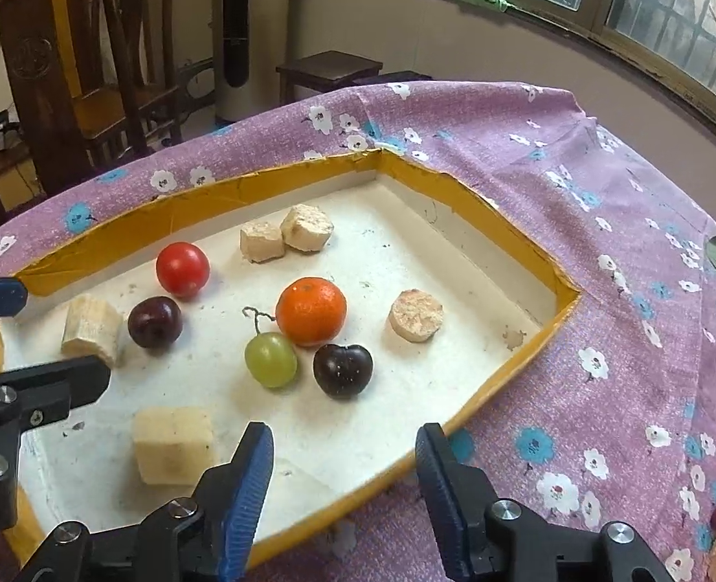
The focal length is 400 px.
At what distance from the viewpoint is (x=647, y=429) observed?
7.53 inches

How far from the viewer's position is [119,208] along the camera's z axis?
244 mm

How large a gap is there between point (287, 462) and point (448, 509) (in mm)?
103

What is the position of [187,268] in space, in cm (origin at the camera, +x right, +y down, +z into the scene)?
(-9.1, -1.3, 20.0)

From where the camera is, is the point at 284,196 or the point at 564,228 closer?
the point at 284,196

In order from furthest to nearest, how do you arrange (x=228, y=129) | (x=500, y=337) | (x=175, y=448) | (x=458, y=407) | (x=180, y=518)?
(x=228, y=129), (x=500, y=337), (x=458, y=407), (x=175, y=448), (x=180, y=518)

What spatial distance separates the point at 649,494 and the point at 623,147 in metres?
0.558

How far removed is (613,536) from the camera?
5.9cm

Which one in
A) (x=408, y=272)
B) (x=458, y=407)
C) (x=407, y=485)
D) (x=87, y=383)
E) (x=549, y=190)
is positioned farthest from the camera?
(x=549, y=190)

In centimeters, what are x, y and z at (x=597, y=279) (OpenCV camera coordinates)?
(19.0, -1.3, 27.5)

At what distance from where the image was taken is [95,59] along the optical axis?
110.1 cm

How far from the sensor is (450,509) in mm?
76

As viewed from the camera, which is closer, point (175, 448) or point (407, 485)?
point (175, 448)

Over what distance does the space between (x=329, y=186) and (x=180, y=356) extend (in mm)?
165

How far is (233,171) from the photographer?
28.7 cm

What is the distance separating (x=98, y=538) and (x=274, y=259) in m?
0.196

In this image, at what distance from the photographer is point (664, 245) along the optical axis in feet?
1.150

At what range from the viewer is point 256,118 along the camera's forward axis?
0.985ft

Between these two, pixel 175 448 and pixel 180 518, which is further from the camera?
pixel 175 448

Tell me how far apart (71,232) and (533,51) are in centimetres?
137.2

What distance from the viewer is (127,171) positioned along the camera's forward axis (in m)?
0.279

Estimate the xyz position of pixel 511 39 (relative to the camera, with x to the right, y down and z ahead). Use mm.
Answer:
(523, -863, 1083)

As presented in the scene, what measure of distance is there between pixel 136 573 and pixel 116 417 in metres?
0.136
